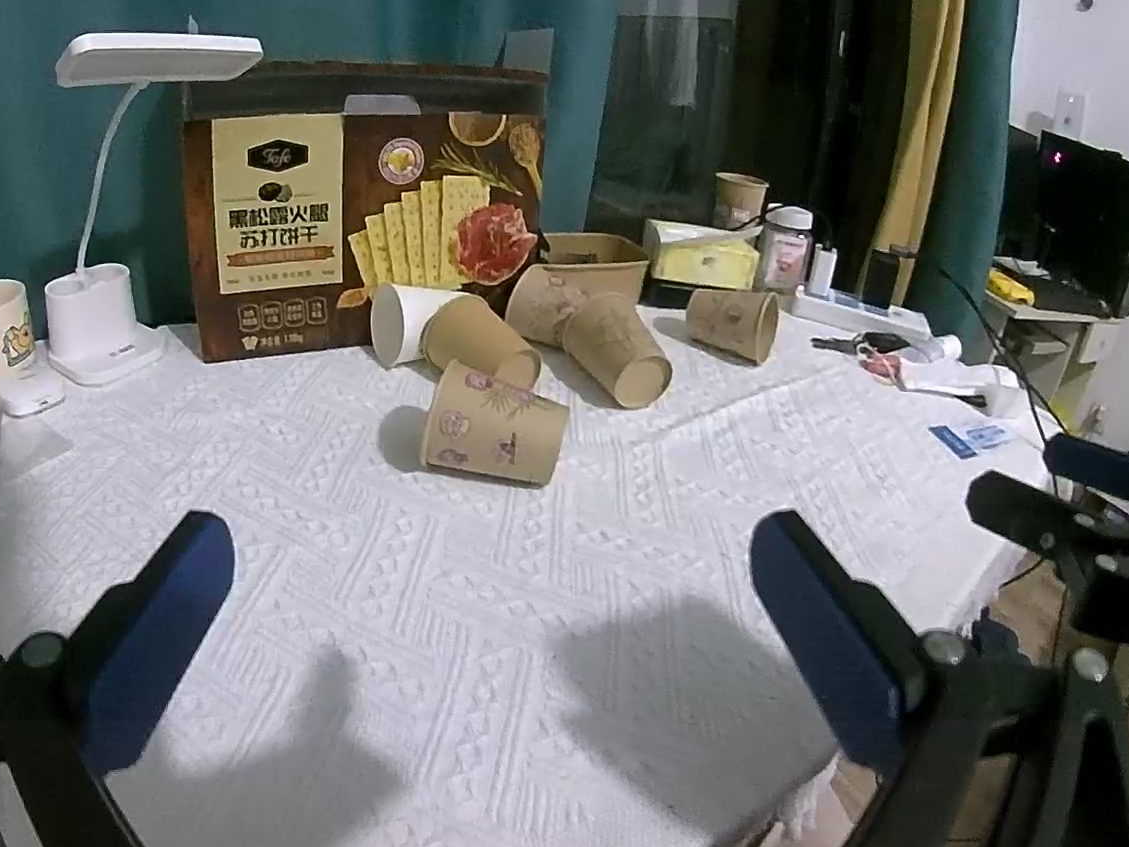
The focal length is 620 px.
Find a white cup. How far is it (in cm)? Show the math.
Position in the image: (398, 317)
Edge pixels: (412, 360), (420, 287)
Size in the image = √((420 - 412)² + (360 - 287)²) = 73 px
Real size ≈ 6.1 cm
Depth = focal length × real size / size in the image = 620 × 6.1 / 73 = 51.8 cm
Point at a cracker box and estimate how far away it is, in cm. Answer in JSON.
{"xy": [332, 181], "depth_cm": 49.3}
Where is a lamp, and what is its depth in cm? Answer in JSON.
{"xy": [98, 339], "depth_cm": 47.0}
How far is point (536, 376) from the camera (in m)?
0.494
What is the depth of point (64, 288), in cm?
46.2
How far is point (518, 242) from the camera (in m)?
0.595
